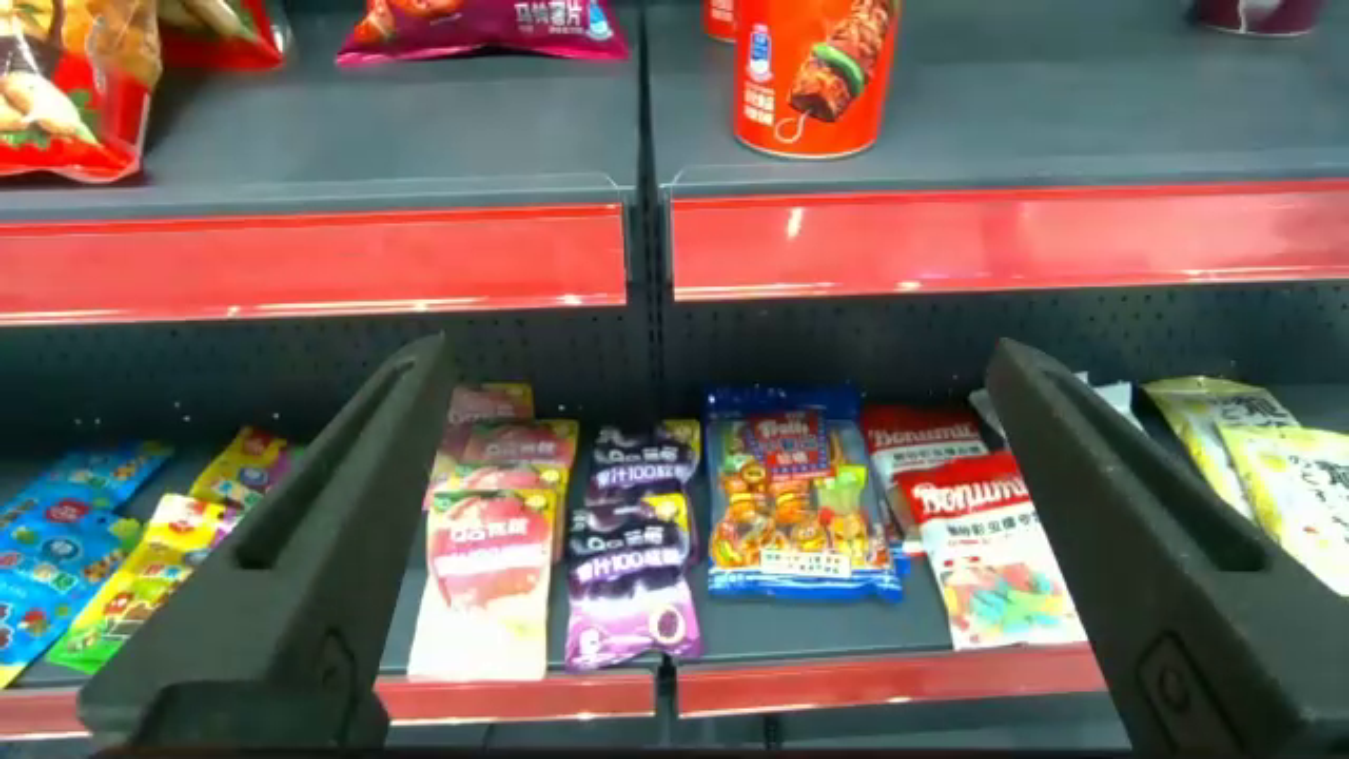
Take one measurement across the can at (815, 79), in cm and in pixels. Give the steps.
Physical size ≈ 6.3 cm
Edges: (736, 79), (888, 79)
Apparent size = 888 − 736 = 152 px
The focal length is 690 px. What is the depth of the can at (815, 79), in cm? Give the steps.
Distance from the camera = focal length × physical size ÷ apparent size = 690 × 6.3 ÷ 152 = 28.6 cm
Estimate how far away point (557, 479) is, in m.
0.668
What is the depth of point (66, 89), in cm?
28.9
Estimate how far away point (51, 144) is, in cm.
28.3
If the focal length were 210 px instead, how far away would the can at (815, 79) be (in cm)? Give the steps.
Distance from the camera = focal length × physical size ÷ apparent size = 210 × 6.3 ÷ 152 = 8.7 cm
